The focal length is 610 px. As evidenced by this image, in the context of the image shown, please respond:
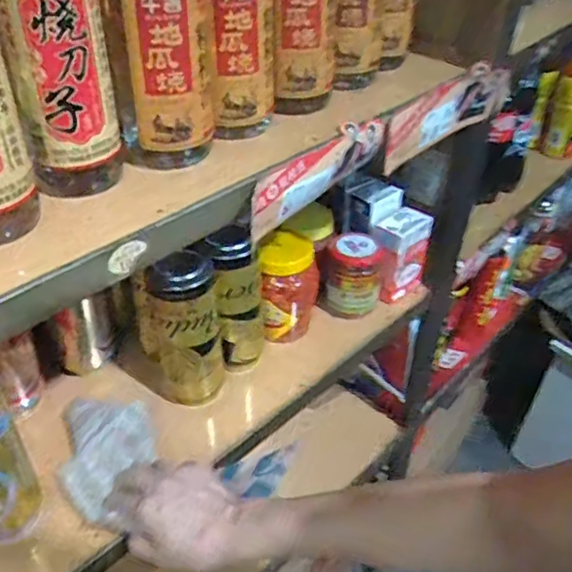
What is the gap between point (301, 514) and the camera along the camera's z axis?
0.454 meters

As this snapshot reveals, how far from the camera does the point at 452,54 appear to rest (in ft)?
2.663

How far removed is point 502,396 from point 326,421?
2.420ft

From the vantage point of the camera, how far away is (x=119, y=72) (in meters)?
0.399

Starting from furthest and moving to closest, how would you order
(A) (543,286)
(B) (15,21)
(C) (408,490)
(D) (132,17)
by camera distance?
1. (A) (543,286)
2. (C) (408,490)
3. (D) (132,17)
4. (B) (15,21)

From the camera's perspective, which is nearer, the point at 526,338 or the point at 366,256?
the point at 366,256

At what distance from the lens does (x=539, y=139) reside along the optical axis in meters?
1.149

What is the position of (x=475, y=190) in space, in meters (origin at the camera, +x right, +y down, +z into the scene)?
(0.302, -0.152, 0.968)

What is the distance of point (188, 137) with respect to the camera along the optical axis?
0.432m

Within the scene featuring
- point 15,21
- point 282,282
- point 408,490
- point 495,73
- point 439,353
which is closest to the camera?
point 15,21

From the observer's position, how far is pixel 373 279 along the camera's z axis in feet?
2.483

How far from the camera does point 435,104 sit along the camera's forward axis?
22.99 inches

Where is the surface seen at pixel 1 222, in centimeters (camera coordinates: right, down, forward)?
(-17.7, -3.9, 37.6)

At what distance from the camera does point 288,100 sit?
1.699 feet

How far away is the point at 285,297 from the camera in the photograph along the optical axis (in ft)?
2.306

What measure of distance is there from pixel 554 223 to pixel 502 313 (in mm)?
296

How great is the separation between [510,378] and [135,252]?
1.360m

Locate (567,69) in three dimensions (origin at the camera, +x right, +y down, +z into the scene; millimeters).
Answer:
(492, -379, 1062)

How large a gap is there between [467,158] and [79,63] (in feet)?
2.091

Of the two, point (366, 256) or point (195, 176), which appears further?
point (366, 256)

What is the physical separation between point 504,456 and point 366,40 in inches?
57.06

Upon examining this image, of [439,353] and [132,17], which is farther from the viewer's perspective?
[439,353]

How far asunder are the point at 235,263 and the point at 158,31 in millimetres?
262
